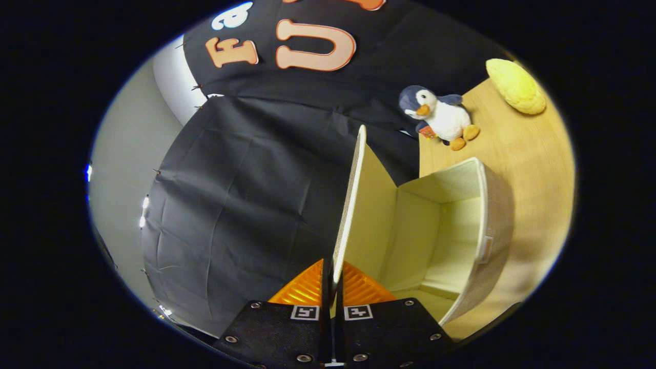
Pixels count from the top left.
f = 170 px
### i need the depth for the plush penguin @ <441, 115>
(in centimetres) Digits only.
31.7

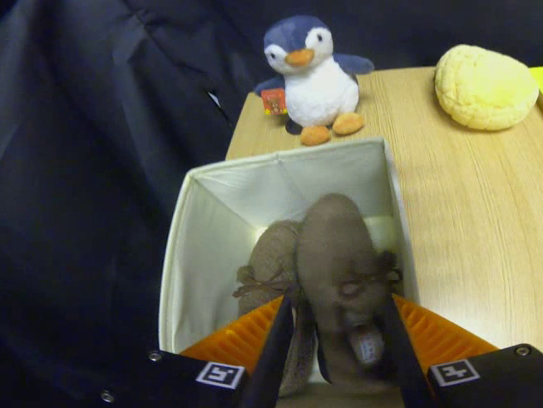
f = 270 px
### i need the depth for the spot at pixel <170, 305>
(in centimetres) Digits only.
20.1

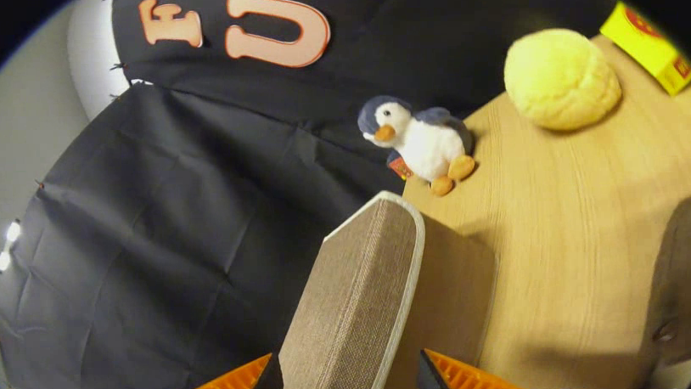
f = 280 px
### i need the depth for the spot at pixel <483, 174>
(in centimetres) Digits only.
43.1

